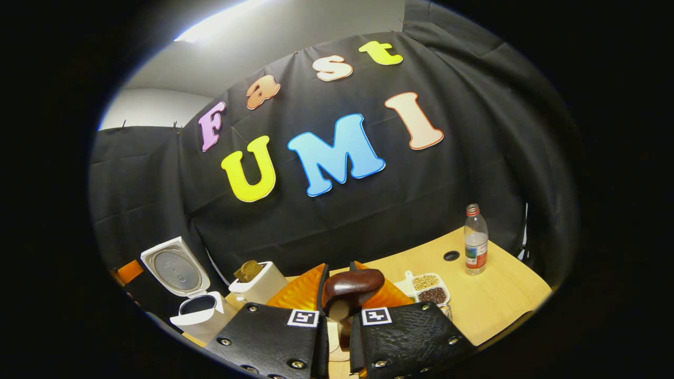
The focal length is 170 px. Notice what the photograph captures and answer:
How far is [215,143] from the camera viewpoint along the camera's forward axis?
2.469 ft

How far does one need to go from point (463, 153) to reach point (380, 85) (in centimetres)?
51.3

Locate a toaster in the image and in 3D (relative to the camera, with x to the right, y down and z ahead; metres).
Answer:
(257, 285), at (-0.248, 0.323, 0.404)

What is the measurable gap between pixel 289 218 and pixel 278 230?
3.62 inches

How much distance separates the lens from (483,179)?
1.789ft

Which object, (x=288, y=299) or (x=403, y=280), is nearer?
(x=288, y=299)

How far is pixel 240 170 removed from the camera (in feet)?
2.397

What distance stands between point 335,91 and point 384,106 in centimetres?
23.8

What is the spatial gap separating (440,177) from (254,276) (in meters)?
0.813

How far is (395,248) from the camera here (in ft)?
2.140

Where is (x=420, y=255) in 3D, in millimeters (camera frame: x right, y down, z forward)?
(300, 256, 522)

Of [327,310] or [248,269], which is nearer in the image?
[327,310]

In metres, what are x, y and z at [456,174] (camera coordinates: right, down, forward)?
(0.502, -0.088, 0.588)

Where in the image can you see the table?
(500, 299)

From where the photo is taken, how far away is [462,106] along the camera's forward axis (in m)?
0.522

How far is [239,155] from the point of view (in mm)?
728

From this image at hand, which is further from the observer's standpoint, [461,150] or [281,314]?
[461,150]

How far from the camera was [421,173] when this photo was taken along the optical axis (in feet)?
2.021

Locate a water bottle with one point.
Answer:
(475, 241)

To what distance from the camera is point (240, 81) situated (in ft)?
2.362

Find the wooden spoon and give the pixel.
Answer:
[352, 287]

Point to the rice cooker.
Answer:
[197,310]
